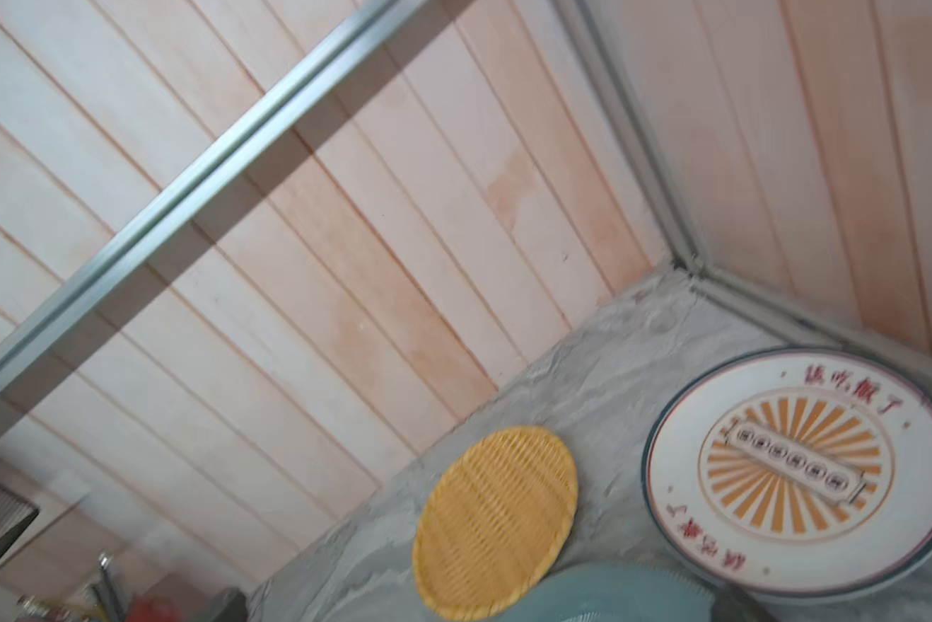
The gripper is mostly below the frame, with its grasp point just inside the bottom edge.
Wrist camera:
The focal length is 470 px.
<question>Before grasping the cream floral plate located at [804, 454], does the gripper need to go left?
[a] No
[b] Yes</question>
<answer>a</answer>
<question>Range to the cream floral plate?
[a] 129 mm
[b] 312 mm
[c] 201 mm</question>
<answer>b</answer>
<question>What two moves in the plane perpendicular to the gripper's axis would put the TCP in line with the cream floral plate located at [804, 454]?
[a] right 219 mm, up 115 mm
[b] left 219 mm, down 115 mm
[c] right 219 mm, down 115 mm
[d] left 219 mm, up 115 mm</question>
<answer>c</answer>
